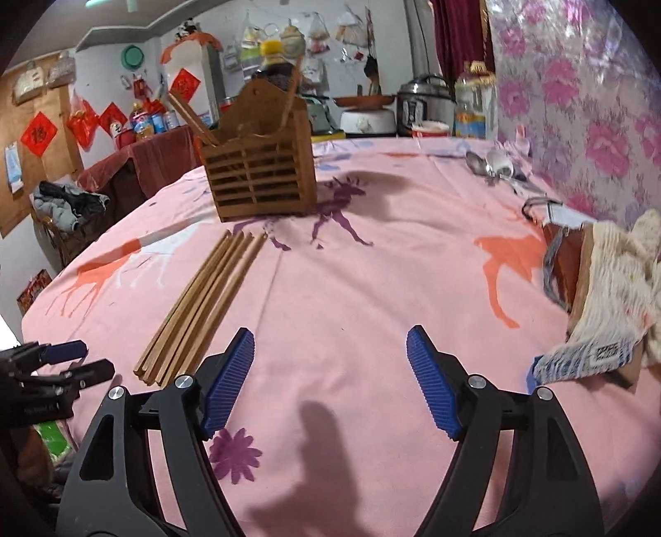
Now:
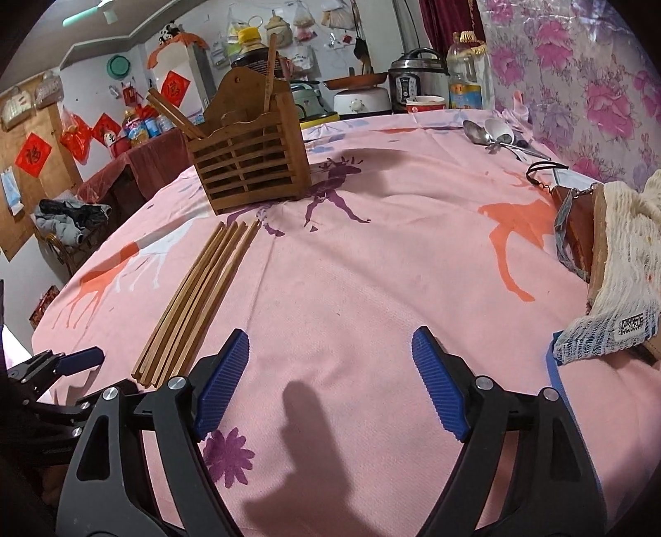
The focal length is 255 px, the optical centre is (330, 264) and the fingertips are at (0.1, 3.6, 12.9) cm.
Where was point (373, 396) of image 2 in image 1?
[374, 404]
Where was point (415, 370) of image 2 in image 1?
[411, 377]
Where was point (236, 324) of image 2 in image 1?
[242, 325]
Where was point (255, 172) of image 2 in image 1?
[265, 185]
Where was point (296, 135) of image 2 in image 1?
[307, 153]
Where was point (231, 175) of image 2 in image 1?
[241, 186]
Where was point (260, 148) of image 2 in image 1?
[272, 162]
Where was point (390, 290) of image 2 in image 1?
[390, 310]
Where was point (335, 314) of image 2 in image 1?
[340, 328]
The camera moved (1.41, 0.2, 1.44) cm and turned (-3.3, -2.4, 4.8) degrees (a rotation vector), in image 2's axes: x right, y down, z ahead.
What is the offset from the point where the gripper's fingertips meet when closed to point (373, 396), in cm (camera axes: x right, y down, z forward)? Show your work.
In image 1: (374, 404)
Lens distortion: too large to triangulate
Estimated depth ≈ 11.1 cm
Right of the camera ≈ 2.1 cm
Down from the camera ≈ 6.4 cm
Offset = (right, down, depth) - fingertips = (2.1, 6.4, 11.1) - (0.1, 3.6, 12.9) = (2.0, 2.8, -1.8) cm
Would closing now pinch that exact spot? no
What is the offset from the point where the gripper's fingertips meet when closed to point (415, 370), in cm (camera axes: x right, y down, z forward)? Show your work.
In image 1: (411, 377)
Lens distortion: too large to triangulate
Estimated depth ≈ 11.6 cm
Right of the camera ≈ 4.3 cm
Down from the camera ≈ 5.4 cm
Offset = (right, down, depth) - fingertips = (4.3, 5.4, 11.6) - (0.1, 3.6, 12.9) = (4.2, 1.8, -1.3) cm
Would closing now pinch that exact spot? maybe
